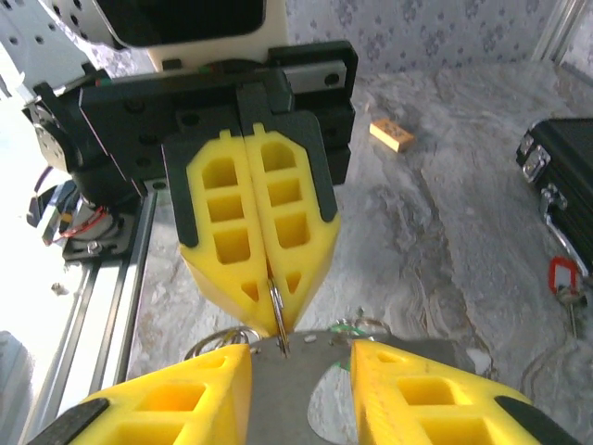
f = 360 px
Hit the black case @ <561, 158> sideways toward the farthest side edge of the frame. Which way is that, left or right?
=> left
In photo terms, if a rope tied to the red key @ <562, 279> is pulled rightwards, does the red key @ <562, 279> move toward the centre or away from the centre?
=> away from the centre
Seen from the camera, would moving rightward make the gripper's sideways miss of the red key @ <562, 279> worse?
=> no
